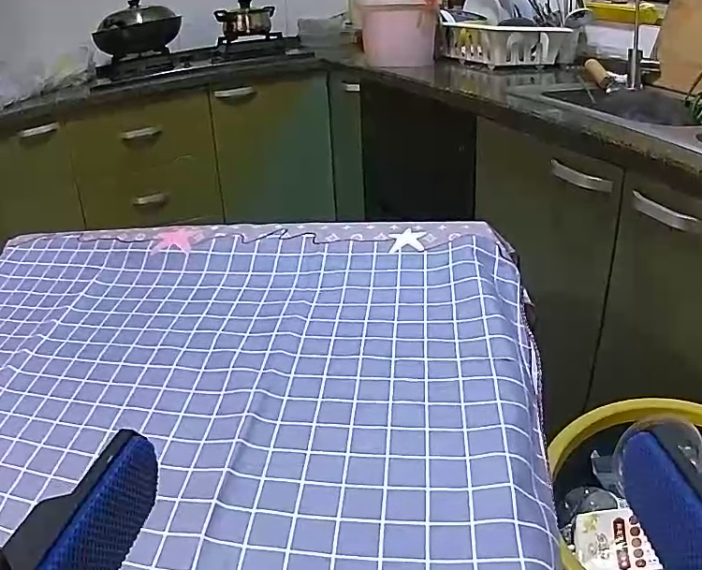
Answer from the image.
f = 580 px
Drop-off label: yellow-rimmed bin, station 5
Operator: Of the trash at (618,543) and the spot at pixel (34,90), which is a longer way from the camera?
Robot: spot at pixel (34,90)
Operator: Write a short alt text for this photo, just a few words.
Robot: Checked tablecloth on a kitchen table
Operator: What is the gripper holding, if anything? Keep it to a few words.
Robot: Nothing, it's open and empty
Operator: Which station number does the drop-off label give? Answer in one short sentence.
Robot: The label gives station 5.
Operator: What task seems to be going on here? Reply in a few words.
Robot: Unclear, possibly tidying a kitchen
